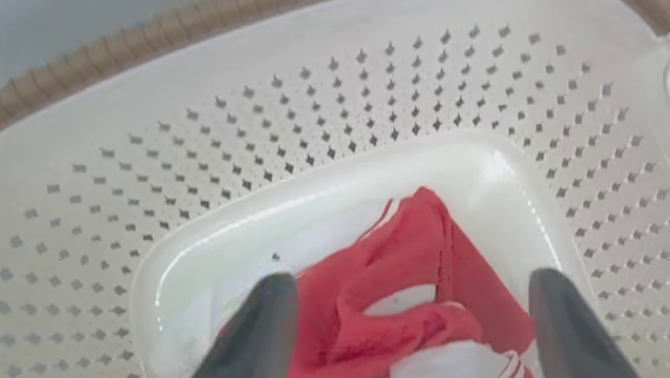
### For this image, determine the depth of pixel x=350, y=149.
0.339m.

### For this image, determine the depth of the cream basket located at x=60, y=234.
0.265m.

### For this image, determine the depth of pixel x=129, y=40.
0.219m.

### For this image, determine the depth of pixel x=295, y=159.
0.335m.

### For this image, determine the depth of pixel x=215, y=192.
0.331m.

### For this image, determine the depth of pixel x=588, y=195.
0.314m.

